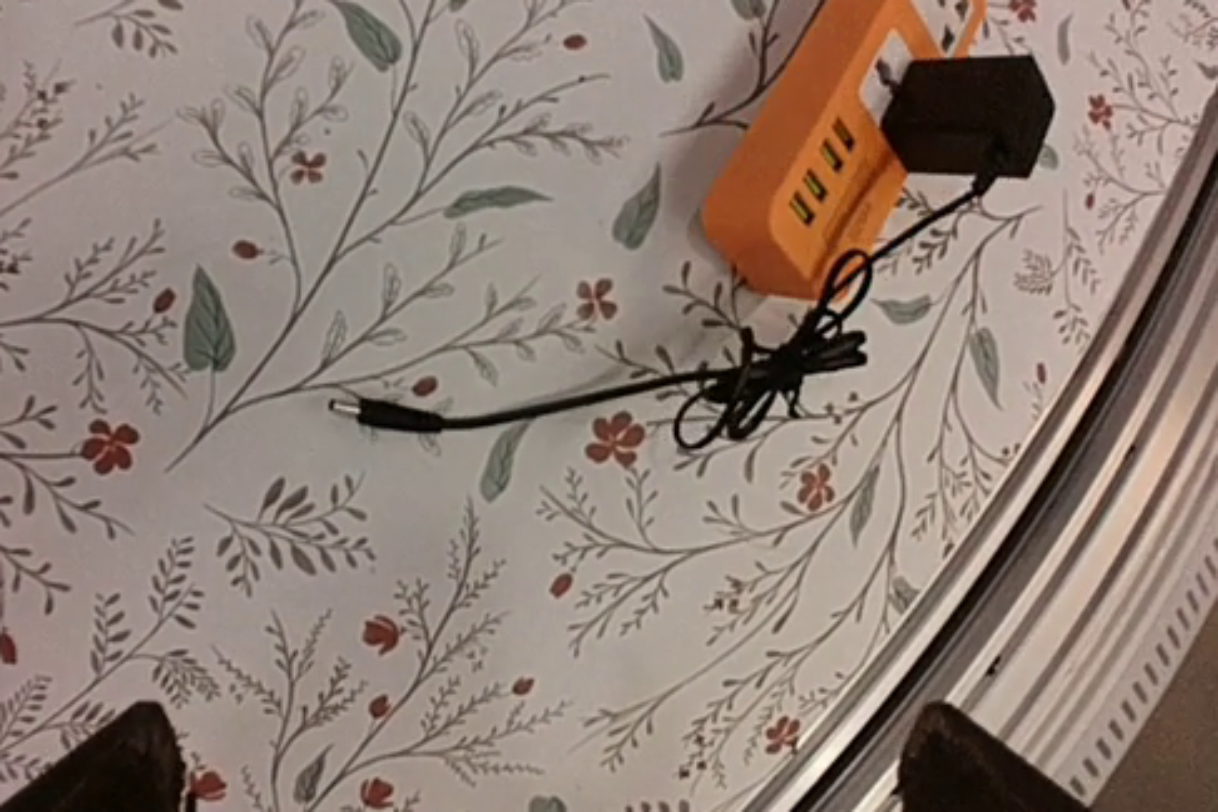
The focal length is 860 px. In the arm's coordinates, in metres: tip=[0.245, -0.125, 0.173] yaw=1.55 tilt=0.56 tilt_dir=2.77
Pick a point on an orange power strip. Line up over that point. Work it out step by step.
Orange power strip: at (810, 186)
Going straight down, the gripper lands at: (424, 541)
Error right in the image: about 0.114 m
Error up in the image: about 0.110 m
Image right, in the arm's axes = (cos(yaw), sin(yaw)) = (cos(1.55), sin(1.55)) = (0.021, 1.000)
Image up, in the arm's axes = (-sin(yaw), cos(yaw)) = (-1.000, 0.021)
Move = error right * image right + error up * image up = 0.114 * (0.021, 1.000) + 0.110 * (-1.000, 0.021) = (-0.108, 0.116) m
Target = tip + move = (0.245, -0.125) + (-0.108, 0.116) = (0.137, -0.009) m
Length of the move = sqrt((-0.108)^2 + 0.116^2) = 0.158 m
Already lined up (within 0.02 m)? 0.158 >= 0.02, so no
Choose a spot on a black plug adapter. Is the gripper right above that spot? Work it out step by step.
Black plug adapter: at (966, 114)
Going straight down, the gripper lands at: (424, 541)
Error right in the image: about 0.158 m
Error up in the image: about 0.133 m
Image right, in the arm's axes = (cos(yaw), sin(yaw)) = (cos(1.55), sin(1.55)) = (0.021, 1.000)
Image up, in the arm's axes = (-sin(yaw), cos(yaw)) = (-1.000, 0.021)
Move = error right * image right + error up * image up = 0.158 * (0.021, 1.000) + 0.133 * (-1.000, 0.021) = (-0.130, 0.161) m
Target = tip + move = (0.245, -0.125) + (-0.130, 0.161) = (0.115, 0.036) m
Length of the move = sqrt((-0.130)^2 + 0.161^2) = 0.207 m
Lined up (within 0.02 m)? 0.207 >= 0.02, so no
